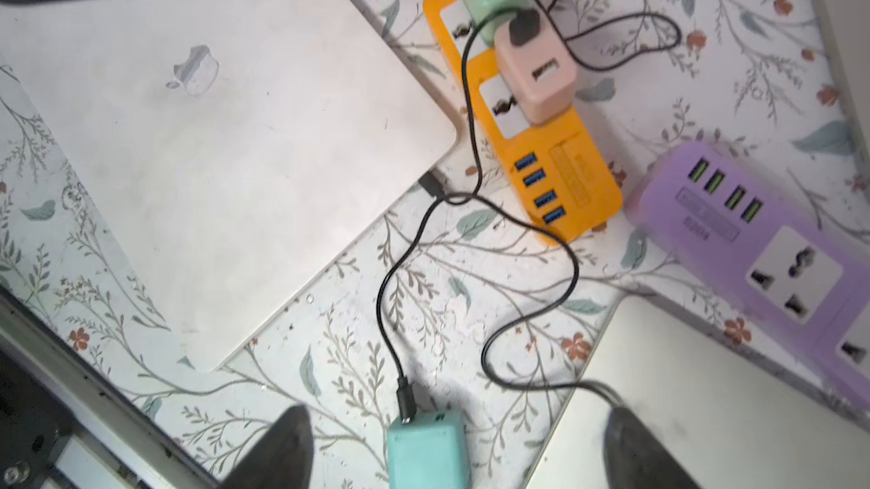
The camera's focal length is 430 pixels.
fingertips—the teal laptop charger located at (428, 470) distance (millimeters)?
165 mm

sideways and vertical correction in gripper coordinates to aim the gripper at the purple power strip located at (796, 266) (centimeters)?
right: 16.8 cm and down: 4.2 cm

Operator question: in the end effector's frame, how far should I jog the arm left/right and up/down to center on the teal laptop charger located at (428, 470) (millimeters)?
left: 17 mm and down: 142 mm

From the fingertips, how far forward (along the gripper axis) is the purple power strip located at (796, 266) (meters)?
0.117 m

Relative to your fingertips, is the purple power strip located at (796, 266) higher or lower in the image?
higher

